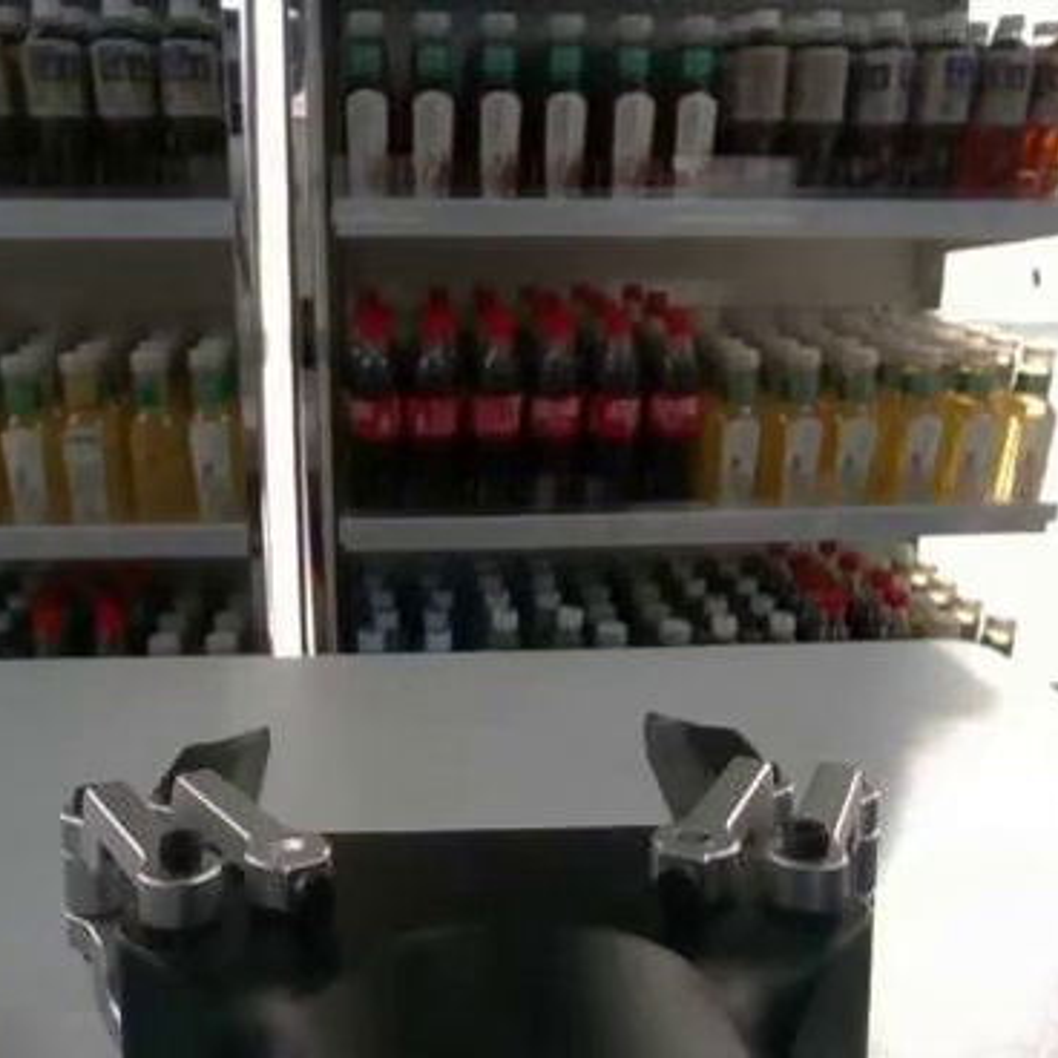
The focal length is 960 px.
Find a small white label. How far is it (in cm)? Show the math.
Position in the image: (501, 110)
Edges: (501, 93), (501, 196)
Apparent size = 196 - 93 = 103 px
Physical size ≈ 10.8 cm
Depth = focal length × physical size / apparent size = 960 × 10.8 / 103 = 100.7 cm
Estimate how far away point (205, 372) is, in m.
1.079
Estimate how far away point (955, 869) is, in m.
0.405
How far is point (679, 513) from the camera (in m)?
1.125
